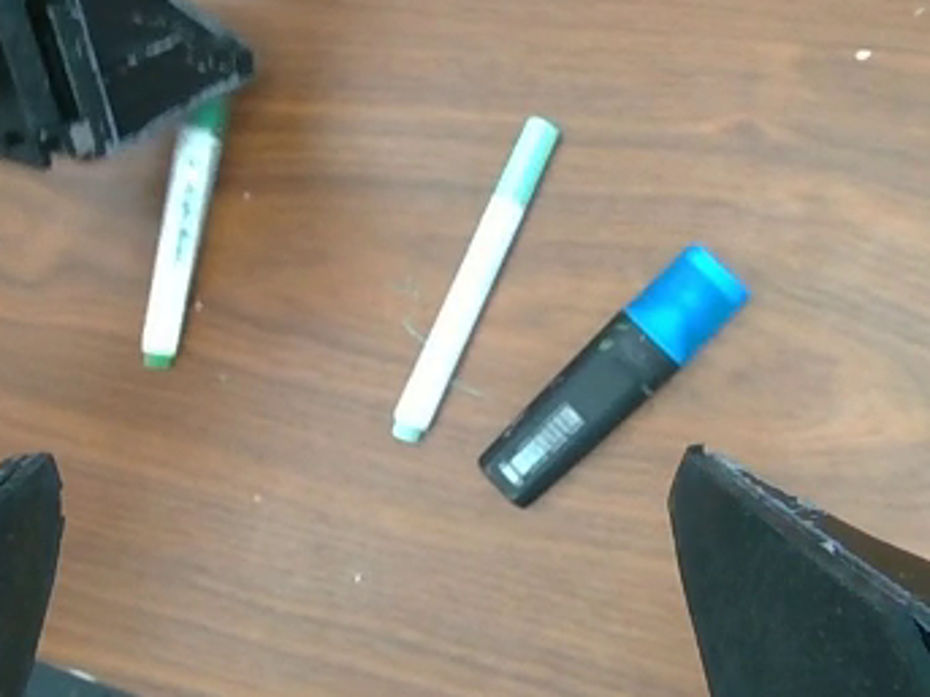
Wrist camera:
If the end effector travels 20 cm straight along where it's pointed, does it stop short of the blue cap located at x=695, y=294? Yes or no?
No.
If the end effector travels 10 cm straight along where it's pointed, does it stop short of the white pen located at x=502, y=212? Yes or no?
Yes.
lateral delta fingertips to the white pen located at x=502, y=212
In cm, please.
right: 4.7
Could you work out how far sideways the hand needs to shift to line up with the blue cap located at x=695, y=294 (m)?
right: 0.106
